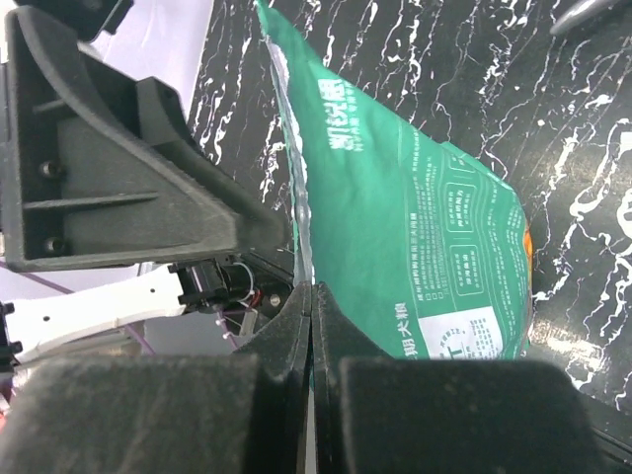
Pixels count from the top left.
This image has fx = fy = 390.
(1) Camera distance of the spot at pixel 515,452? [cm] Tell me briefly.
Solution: The spot at pixel 515,452 appears at a camera distance of 2.8cm.
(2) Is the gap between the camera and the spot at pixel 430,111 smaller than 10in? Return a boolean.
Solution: false
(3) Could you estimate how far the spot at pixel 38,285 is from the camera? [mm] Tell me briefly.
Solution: In camera coordinates, the spot at pixel 38,285 has a depth of 702mm.
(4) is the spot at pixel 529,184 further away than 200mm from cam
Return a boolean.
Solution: true
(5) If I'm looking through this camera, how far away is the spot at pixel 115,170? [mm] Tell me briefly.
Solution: The spot at pixel 115,170 appears at a camera distance of 150mm.
